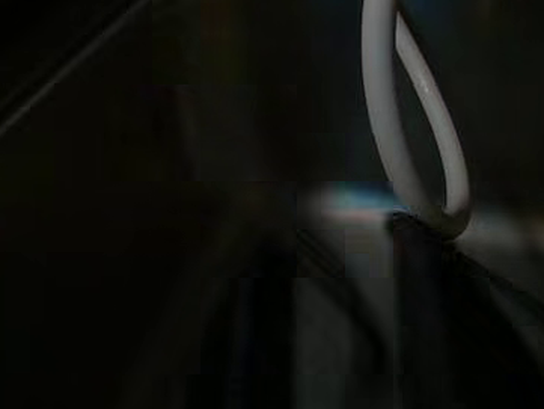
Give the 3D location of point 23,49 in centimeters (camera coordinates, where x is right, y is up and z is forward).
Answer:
(-10.8, 6.8, 26.5)

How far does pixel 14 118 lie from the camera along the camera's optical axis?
25.1 centimetres

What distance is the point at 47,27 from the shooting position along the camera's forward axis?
0.907 feet

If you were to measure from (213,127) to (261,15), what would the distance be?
0.072m

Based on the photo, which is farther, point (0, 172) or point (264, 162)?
point (264, 162)

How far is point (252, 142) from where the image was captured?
389 millimetres

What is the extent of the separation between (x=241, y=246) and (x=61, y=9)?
197 millimetres

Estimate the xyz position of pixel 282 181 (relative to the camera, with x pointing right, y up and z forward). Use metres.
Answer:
(0.007, 0.017, 0.417)

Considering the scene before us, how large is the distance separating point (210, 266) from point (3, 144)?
0.181m

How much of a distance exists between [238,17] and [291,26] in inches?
1.21

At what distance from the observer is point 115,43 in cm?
30.1

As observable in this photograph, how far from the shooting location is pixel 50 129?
0.269 metres

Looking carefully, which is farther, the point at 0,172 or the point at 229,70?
the point at 229,70

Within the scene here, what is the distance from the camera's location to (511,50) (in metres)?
0.329

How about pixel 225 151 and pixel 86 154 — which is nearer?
pixel 86 154

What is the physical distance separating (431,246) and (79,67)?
22.9cm

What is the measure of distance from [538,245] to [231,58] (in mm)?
232

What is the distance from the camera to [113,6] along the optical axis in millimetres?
306

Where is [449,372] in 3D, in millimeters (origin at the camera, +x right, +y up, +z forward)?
(21, -20, 75)

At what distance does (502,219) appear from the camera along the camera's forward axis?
1.315 feet

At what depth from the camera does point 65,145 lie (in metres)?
0.278
